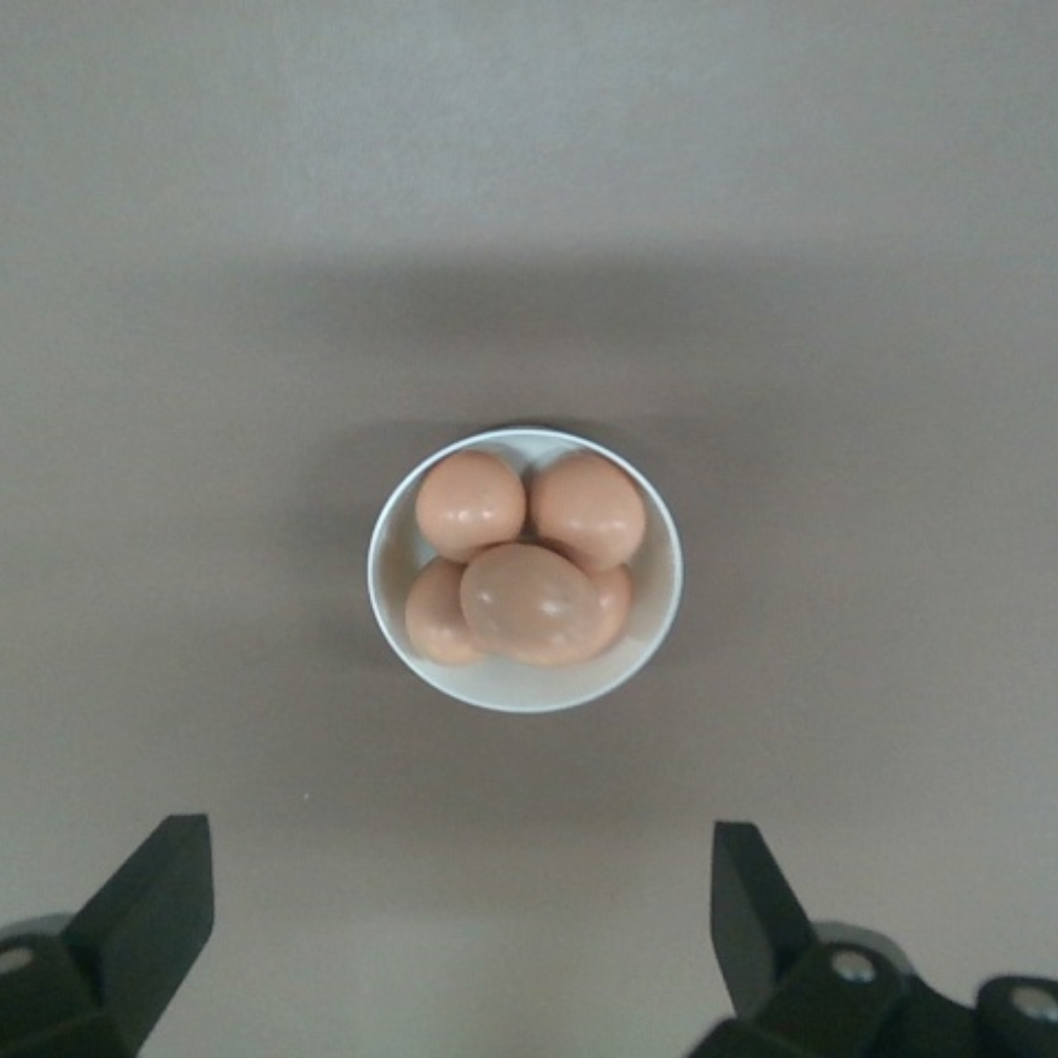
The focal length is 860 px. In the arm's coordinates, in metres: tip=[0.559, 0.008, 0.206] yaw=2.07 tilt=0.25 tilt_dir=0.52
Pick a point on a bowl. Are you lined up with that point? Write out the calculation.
Bowl: pixel (503, 684)
Spot straight below the gripper: (487, 548)
Error right in the picture ≈ 0.004 m
Error up in the picture ≈ -0.068 m
Picture right, in the arm's axes = (cos(yaw), sin(yaw)) = (cos(2.07), sin(2.07)) = (-0.479, 0.878)
Picture up, in the arm's axes = (-sin(yaw), cos(yaw)) = (-0.878, -0.479)
Move = error right × picture right + error up × picture up = 0.004 × (-0.479, 0.878) + (-0.068) × (-0.878, -0.479) = (0.058, 0.036) m
Goal = tip + move = (0.559, 0.008) + (0.058, 0.036) = (0.617, 0.044) m
Length of the move = √(0.058² + 0.036²) = 0.068 m
Lined up (within 0.02 m)? 0.068 ≥ 0.02, so no
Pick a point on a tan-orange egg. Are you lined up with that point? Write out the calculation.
Tan-orange egg: pixel (532, 611)
Spot straight below the gripper: (487, 548)
Error right in the picture ≈ 0.015 m
Error up in the picture ≈ -0.020 m
Picture right, in the arm's axes = (cos(yaw), sin(yaw)) = (cos(2.07), sin(2.07)) = (-0.479, 0.878)
Picture up, in the arm's axes = (-sin(yaw), cos(yaw)) = (-0.878, -0.479)
Move = error right × picture right + error up × picture up = 0.015 × (-0.479, 0.878) + (-0.020) × (-0.878, -0.479) = (0.010, 0.023) m
Goal = tip + move = (0.559, 0.008) + (0.010, 0.023) = (0.569, 0.031) m
Length of the move = √(0.010² + 0.023²) = 0.025 m
Lined up (within 0.02 m)? 0.025 ≥ 0.02, so no
